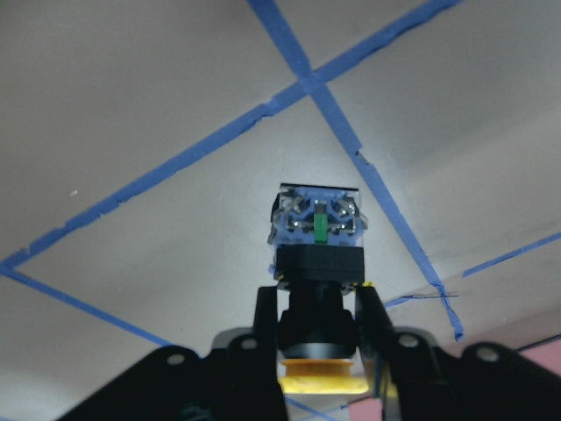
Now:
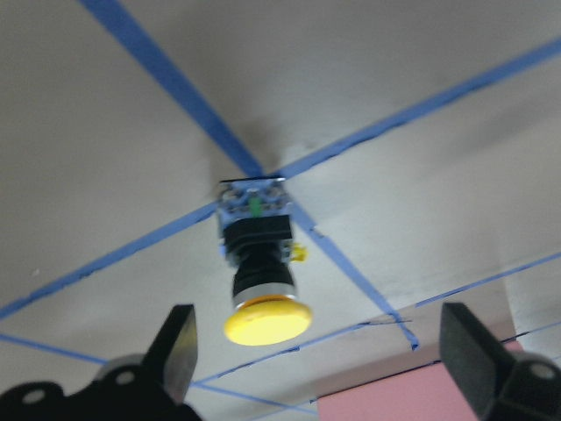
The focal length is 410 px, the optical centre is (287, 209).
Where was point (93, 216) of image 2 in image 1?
[137, 117]
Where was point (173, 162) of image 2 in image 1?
[223, 47]
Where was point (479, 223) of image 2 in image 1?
[536, 157]
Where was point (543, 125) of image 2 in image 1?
out of view
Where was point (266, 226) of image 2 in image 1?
moved
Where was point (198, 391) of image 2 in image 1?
hidden
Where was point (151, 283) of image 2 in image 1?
[188, 219]
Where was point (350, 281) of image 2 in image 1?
[394, 233]
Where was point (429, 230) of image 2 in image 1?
[483, 164]
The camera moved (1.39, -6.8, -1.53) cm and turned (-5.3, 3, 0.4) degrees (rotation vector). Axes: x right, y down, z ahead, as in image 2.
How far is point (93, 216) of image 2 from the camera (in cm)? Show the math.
Same point in image 1: (137, 117)
Lens distortion: small
With the camera's turn undone = (137, 117) rotated by (5.3, -3, -0.4) degrees = (107, 75)
Disparity in y = 75 - 216 = -141 px
Pixels from centre = 75 - 209 = -134 px
Depth = (focal length · move down - pixels from centre · move ahead) / disparity = (410 · (-6.8) - (-134) · (-1.53)) / (-141) = (-2788 - 205.02) / (-141) = -2993.02 / (-141) = 21.2 cm
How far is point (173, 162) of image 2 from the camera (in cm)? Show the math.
Same point in image 1: (223, 47)
Lens distortion: small
With the camera's turn undone = (223, 47) rotated by (5.3, -3, -0.4) degrees = (196, 0)
Disparity in y = 0 - 162 = -162 px
Pixels from centre = 0 - 209 = -209 px
Depth = (focal length · move down - pixels from centre · move ahead) / disparity = (410 · (-6.8) - (-209) · (-1.53)) / (-162) = (-2788 - 319.77) / (-162) = -3107.77 / (-162) = 19.2 cm
